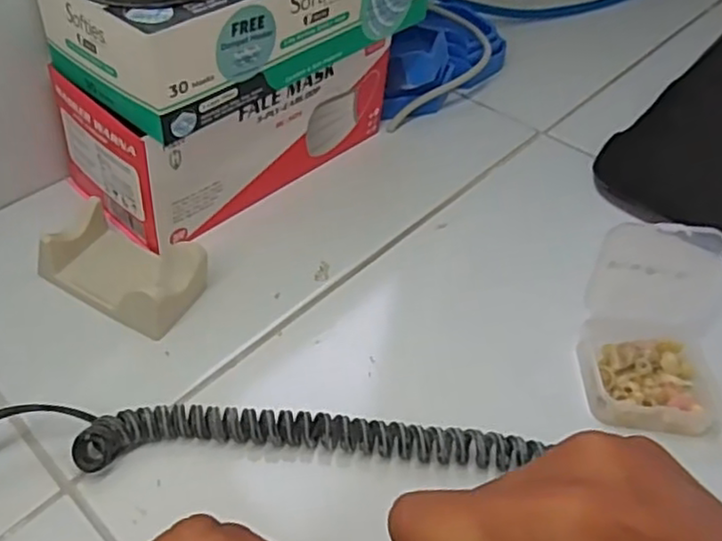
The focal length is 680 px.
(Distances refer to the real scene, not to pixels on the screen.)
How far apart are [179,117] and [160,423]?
0.148 meters

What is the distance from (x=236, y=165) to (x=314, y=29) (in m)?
0.090

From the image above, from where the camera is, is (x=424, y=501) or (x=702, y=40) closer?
(x=424, y=501)

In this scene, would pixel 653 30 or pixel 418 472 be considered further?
pixel 653 30

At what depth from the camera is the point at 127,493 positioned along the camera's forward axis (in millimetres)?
293

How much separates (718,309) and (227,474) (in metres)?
0.315

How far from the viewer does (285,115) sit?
1.310ft

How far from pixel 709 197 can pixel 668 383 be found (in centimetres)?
16.6

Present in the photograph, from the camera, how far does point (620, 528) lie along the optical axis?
0.191 meters

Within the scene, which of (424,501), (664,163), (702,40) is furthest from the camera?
(702,40)

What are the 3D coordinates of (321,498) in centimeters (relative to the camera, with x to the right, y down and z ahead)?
(-2.0, 10.0, 30.7)

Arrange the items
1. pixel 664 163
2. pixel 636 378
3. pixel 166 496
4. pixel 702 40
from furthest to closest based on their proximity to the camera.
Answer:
1. pixel 702 40
2. pixel 664 163
3. pixel 636 378
4. pixel 166 496

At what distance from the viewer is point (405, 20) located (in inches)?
16.70

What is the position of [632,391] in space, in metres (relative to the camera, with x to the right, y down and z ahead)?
(0.126, 0.056, 0.352)

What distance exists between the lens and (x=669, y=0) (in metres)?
0.678

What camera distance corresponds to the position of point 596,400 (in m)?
0.348

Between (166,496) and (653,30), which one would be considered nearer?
(166,496)

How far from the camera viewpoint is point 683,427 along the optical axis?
34.8 centimetres

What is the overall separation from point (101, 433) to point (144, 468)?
0.026 meters

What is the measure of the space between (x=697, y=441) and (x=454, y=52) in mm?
318

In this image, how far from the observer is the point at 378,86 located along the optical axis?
1.525ft

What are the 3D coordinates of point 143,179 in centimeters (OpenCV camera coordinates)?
(-11.8, -4.9, 34.8)

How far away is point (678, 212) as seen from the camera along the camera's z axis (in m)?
0.457
